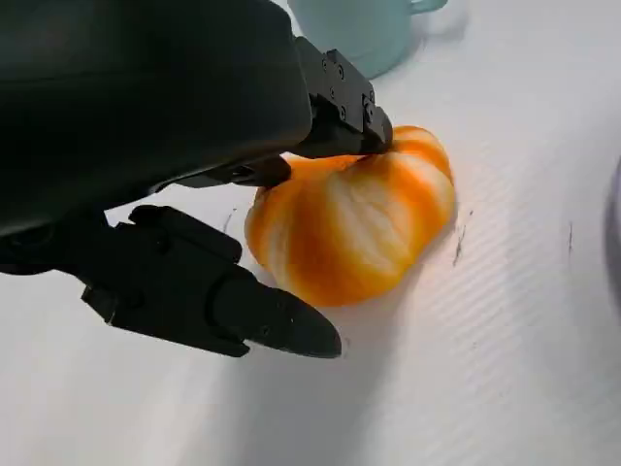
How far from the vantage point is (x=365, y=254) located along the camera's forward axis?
0.527 feet

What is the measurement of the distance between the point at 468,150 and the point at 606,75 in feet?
0.276

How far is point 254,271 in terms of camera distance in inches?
8.79

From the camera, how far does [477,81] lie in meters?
0.239

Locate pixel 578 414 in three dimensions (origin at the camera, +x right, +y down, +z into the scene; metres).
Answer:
(0.093, 0.064, 0.133)

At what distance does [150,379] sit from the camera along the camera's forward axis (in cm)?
20.9

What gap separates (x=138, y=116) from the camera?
58 millimetres

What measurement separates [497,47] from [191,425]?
289 mm

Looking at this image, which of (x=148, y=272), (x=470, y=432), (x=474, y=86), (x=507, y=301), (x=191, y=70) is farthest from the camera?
(x=474, y=86)

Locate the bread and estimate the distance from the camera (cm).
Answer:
[349,228], 15.9 cm

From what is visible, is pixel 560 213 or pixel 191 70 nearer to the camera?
pixel 191 70

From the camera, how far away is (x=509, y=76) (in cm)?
23.1

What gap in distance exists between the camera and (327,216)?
15.7cm

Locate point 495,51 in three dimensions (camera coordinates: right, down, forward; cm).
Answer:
(11.7, -11.9, 24.7)

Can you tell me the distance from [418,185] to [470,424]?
9.6cm

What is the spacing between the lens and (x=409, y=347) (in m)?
0.167

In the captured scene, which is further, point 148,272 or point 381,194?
point 381,194

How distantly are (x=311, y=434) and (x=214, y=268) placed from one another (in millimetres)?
103
